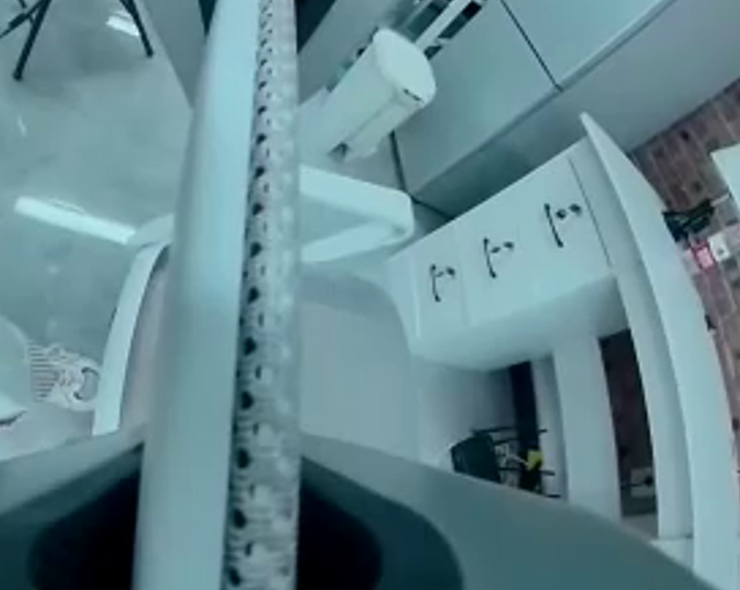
| deeper object, the point at 491,137 vs the point at 58,430 | The point at 491,137. |
| the point at 461,197 camera distance | 1.61 metres. |
| the point at 42,417 distance to camera | 0.60 metres. |
| camera-to-point at 540,387 distance | 1.60 metres. |
| range to the point at 499,425 | 1.57 metres. |
| the point at 99,137 distance from viewpoint | 0.82 metres. |
| the point at 42,417 → the point at 540,387 length | 1.58 metres. |
